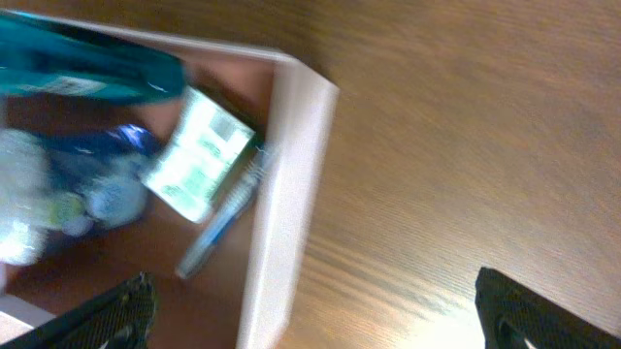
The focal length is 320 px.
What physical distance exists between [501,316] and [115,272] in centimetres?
30.1

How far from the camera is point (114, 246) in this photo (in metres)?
0.29

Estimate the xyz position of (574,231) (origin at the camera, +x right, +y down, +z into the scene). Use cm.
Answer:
(16.5, 3.6, 19.3)

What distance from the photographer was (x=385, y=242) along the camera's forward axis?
22.6cm

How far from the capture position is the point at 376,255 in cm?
22.9

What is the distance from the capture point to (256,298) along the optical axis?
0.16 meters

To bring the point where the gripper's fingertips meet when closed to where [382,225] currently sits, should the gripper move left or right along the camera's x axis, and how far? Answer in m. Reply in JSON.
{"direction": "right", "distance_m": 0.054}

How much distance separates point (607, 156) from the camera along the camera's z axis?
0.18 metres

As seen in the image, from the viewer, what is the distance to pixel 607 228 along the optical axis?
188mm

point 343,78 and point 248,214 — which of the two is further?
point 248,214

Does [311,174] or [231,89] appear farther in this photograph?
[231,89]

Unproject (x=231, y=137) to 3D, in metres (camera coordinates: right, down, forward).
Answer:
(-0.052, -0.025, 0.214)

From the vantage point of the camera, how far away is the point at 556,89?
7.29 inches

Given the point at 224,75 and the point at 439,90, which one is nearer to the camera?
the point at 439,90

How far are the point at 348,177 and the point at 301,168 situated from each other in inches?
2.17

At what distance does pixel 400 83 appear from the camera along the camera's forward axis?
0.21 meters

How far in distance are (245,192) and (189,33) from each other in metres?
0.13

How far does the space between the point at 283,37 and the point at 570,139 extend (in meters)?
0.19

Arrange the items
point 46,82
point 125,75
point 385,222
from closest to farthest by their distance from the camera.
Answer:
point 46,82 < point 125,75 < point 385,222

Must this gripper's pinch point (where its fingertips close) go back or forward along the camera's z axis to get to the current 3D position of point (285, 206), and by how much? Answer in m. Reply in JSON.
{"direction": "forward", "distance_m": 0.074}

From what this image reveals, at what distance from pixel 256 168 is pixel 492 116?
0.538 feet

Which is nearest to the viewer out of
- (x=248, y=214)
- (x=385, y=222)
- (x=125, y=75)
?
(x=125, y=75)

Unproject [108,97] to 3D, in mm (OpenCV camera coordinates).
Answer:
(-133, -50, 207)

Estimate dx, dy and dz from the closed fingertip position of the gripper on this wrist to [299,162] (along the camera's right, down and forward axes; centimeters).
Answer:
(-0.4, -4.1, 8.0)

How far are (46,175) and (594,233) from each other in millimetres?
327

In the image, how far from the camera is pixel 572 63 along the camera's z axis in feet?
0.59

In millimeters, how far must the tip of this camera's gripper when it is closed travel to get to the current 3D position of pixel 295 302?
173
